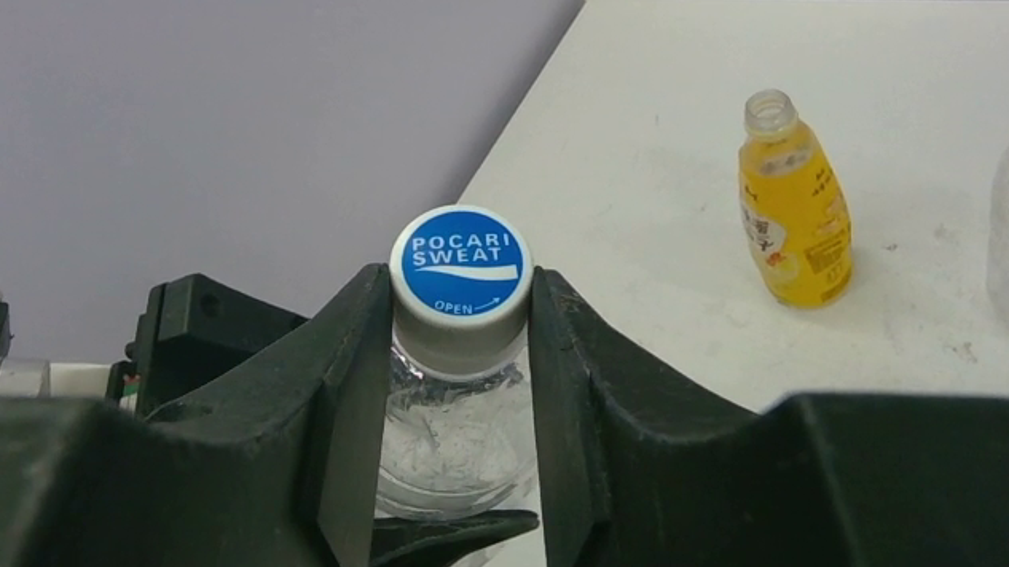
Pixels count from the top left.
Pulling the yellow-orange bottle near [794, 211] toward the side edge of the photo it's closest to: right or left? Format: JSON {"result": "right"}
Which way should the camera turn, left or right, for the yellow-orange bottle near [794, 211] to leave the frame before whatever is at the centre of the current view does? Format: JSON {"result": "left"}
